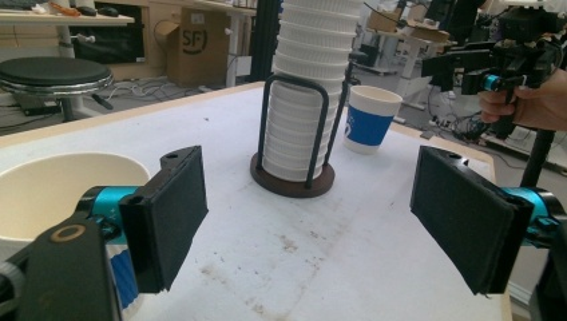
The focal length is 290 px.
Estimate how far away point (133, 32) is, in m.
2.433
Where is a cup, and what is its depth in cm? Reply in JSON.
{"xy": [375, 103], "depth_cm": 41.9}
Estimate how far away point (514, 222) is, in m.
0.062
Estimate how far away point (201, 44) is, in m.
2.487
